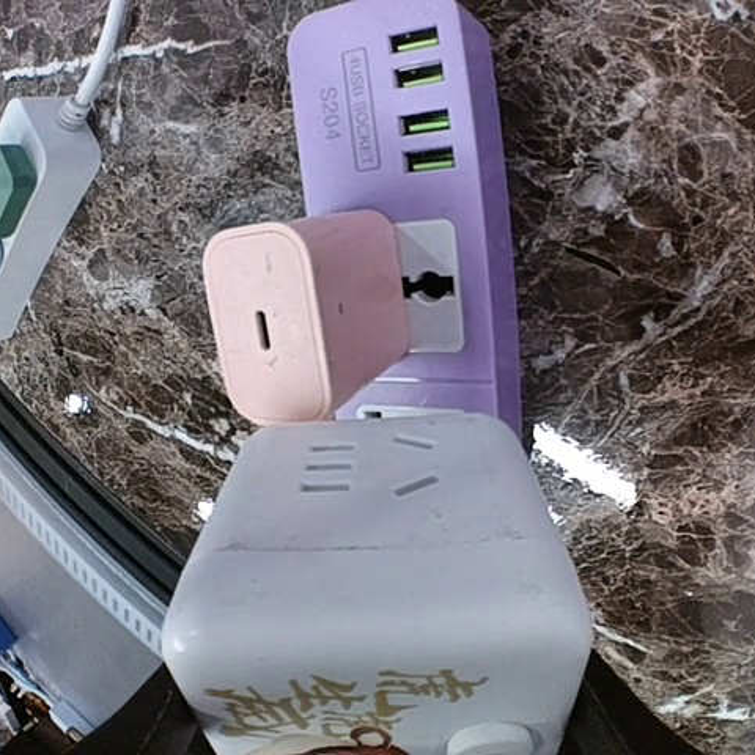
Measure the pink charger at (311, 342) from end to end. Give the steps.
True size ≈ 3.8 cm
Edges: (295, 222), (322, 417)
Apparent size = sqrt((322 - 295)^2 + (417 - 222)^2) = 197 px
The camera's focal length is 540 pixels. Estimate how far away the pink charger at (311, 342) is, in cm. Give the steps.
Depth = focal length * true size / apparent size = 540 * 3.8 / 197 = 10.4 cm
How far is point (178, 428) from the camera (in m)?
0.235
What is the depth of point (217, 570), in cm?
6.6
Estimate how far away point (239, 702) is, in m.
0.061
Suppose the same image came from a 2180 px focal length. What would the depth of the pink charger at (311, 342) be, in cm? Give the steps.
Depth = focal length * true size / apparent size = 2180 * 3.8 / 197 = 42.1 cm
